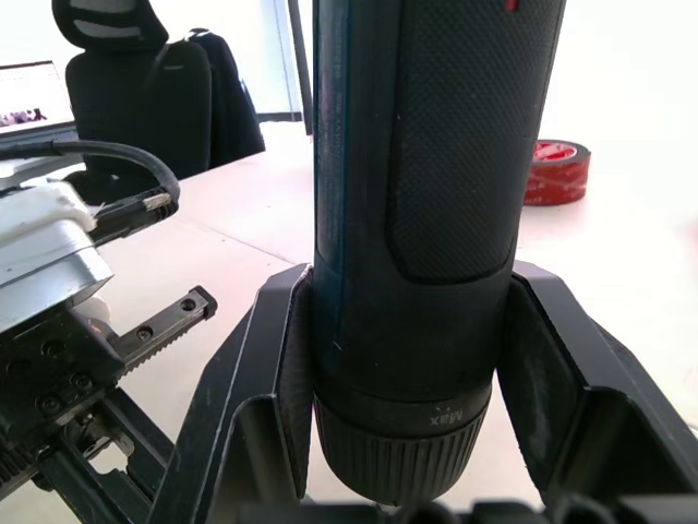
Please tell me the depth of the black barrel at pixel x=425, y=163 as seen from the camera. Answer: 60 millimeters.
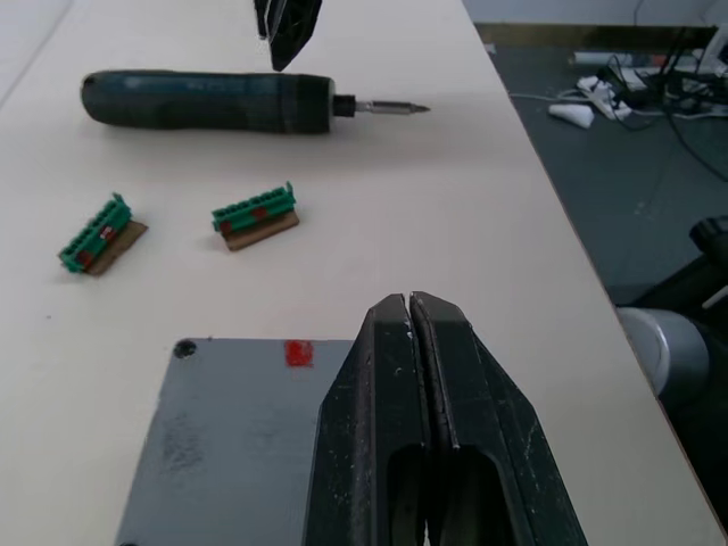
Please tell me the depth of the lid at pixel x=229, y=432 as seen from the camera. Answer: 126 millimeters.
